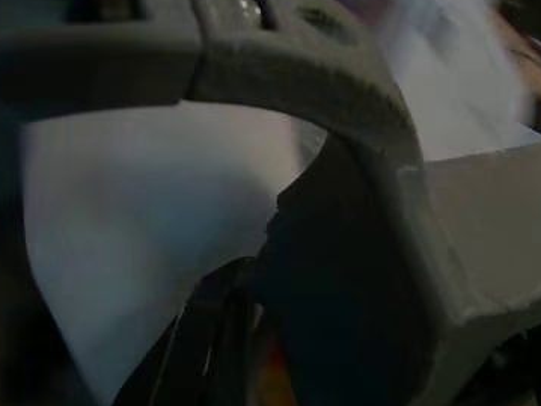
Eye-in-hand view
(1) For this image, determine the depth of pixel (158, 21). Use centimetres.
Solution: 5.7 centimeters
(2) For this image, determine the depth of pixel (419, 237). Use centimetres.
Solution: 6.9 centimeters
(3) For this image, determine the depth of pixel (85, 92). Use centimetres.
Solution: 5.6 centimeters
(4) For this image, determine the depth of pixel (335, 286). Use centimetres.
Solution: 8.2 centimeters
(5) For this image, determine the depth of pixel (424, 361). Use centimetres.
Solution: 7.0 centimeters
